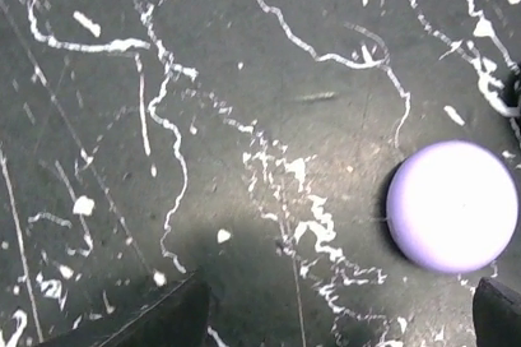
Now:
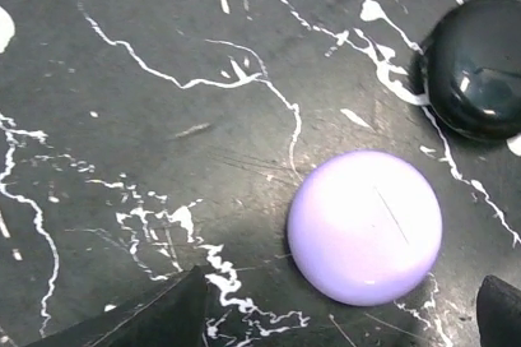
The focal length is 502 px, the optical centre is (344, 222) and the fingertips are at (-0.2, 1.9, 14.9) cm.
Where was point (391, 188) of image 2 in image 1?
[480, 178]
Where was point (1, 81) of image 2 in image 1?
[169, 21]
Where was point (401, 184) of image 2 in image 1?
[490, 177]
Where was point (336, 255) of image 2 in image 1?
[420, 227]
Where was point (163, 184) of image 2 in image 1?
[287, 136]
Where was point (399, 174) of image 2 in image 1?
[490, 167]
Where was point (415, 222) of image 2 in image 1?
[496, 211]
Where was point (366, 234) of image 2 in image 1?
[450, 214]
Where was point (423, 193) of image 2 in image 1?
[507, 189]
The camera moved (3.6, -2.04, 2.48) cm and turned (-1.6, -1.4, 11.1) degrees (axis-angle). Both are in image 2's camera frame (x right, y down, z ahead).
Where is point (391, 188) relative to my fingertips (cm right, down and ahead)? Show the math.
In image 1: (480, 178)
Lens distortion: small
Without the rotation = (480, 178) rotated by (1.6, 1.4, -11.1) degrees = (481, 137)
Parallax in x = 481 − 391 = 90 px
Pixels from centre = 481 − 344 = 137 px
Depth = (focal length × move right − pixels from centre × move ahead) / parallax = (502 × 3.6 − 137 × 2.48) / 90 = (1807.2 − 339.76) / 90 = 1467.44 / 90 = 16.3 cm
Right of the camera = (x − centre x) × depth / focal length = (391 − 344) × 16.3 / 502 = 1.5 cm
Down from the camera = (y − centre y) × depth / focal length = (188 − 222) × 16.3 / 502 = -1.1 cm
From the fingertips = (right, down, depth) − fingertips = (1.5, -1.1, 16.3) − (-0.2, 1.9, 14.9) = (1.7, -3.0, 1.4) cm
Between the fingers? no
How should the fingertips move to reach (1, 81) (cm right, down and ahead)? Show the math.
In image 1: (169, 21)
Lens distortion: small
Without the rotation = (169, 21) rotated by (1.6, 1.4, -11.1) degrees = (144, 43)
Parallax in x = 144 − 1 = 143 px
Pixels from centre = 144 − 344 = -200 px
Depth = (focal length × move right − pixels from centre × move ahead) / parallax = (502 × 3.6 − (-200) × 2.48) / 143 = (1807.2 − (-496)) / 143 = 2303.2 / 143 = 16.1 cm
Right of the camera ≈ -11.2 cm
Down from the camera ≈ -4.6 cm
From the fingertips = (right, down, depth) − fingertips = (-11.2, -4.6, 16.1) − (-0.2, 1.9, 14.9) = (-11.0, -6.5, 1.2) cm
Between the fingers? no
